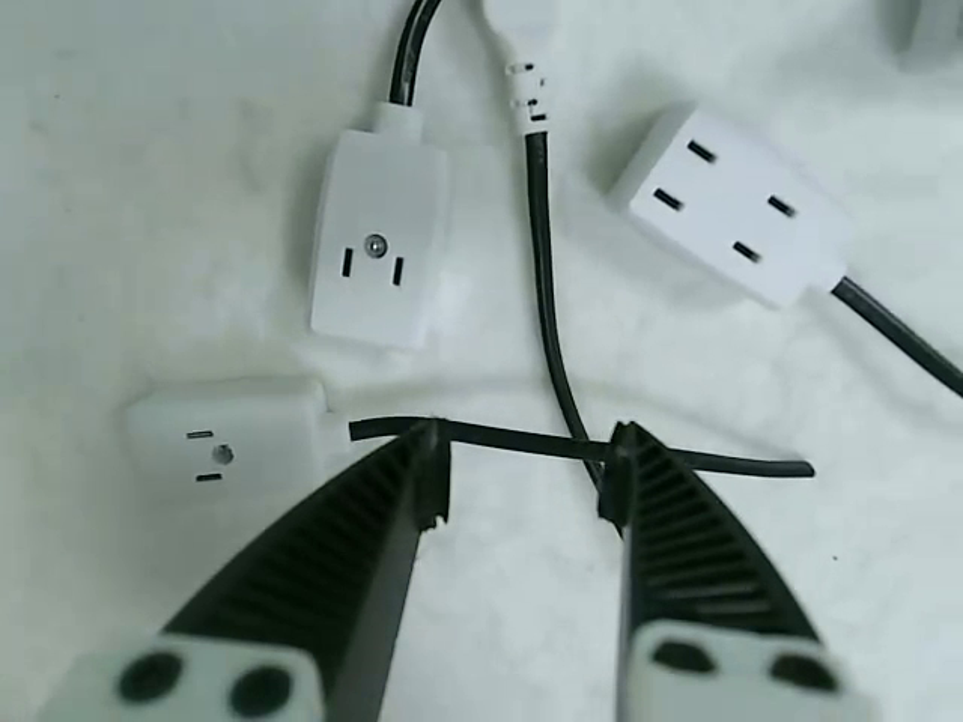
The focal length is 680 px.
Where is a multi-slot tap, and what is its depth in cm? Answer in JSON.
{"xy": [733, 203], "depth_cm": 15.2}
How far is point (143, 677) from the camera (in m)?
0.072
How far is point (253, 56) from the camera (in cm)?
16.9
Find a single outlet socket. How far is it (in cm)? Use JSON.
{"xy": [375, 242], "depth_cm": 16.0}
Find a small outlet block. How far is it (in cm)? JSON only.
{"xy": [224, 433], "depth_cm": 17.5}
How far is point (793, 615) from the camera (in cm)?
8.4
